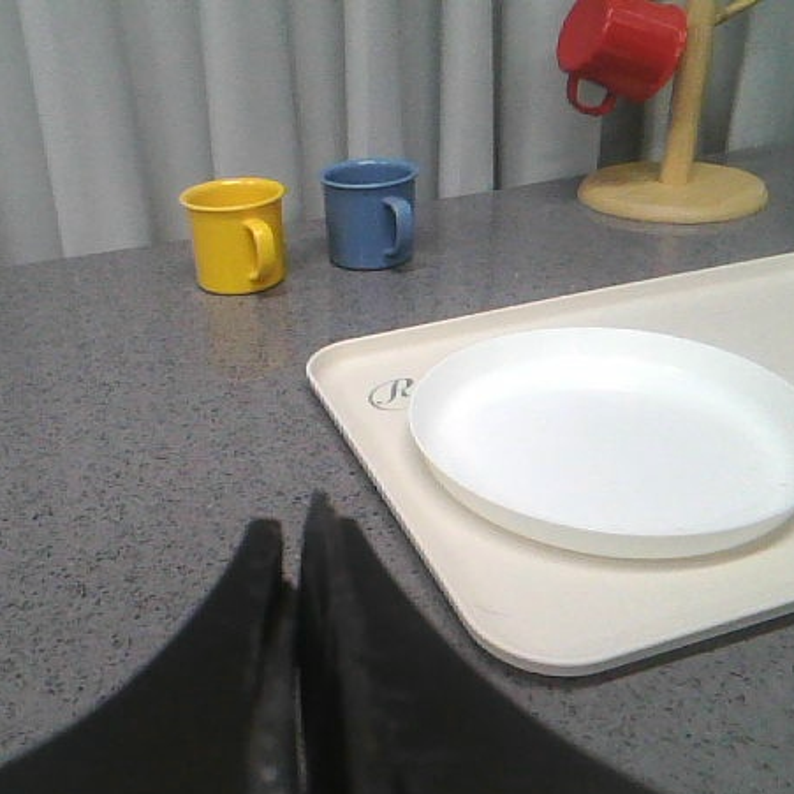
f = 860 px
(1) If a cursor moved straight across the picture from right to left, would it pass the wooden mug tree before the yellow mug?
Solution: Yes.
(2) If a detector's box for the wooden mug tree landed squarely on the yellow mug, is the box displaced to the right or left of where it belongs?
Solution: Left.
